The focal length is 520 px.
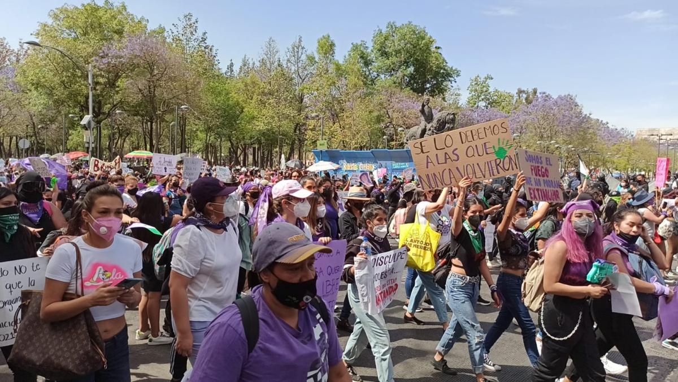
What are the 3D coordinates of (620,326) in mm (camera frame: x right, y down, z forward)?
(2279, 1095, 4219)

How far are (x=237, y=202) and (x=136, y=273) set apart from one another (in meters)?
0.75

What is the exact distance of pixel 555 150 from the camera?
51.8 m

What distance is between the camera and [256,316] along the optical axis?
6.02 feet

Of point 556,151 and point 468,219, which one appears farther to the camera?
point 556,151

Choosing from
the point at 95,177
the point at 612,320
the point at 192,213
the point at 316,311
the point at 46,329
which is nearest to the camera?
the point at 316,311

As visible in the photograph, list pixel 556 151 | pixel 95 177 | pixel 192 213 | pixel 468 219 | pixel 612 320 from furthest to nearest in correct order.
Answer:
pixel 556 151
pixel 95 177
pixel 468 219
pixel 612 320
pixel 192 213

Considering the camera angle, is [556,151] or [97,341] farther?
[556,151]

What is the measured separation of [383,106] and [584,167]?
35744 millimetres

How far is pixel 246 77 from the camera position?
186ft

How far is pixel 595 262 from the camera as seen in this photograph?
12.1 feet

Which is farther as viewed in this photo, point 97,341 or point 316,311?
point 97,341

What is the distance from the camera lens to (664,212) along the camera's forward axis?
1084 cm

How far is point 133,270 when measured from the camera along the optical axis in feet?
10.2

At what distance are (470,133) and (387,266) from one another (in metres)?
2.08

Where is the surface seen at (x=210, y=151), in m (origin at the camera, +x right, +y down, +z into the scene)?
(-16.83, -5.18, 68.12)

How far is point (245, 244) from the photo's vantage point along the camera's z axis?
424cm

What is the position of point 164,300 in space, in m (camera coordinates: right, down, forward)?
(-2.63, 1.64, 7.82)

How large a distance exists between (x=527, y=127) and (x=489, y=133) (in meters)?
50.0

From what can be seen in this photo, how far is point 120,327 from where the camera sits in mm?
3023

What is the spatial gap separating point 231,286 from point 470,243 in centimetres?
266

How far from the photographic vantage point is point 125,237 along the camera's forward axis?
3.12m

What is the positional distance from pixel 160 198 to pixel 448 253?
11.1 ft
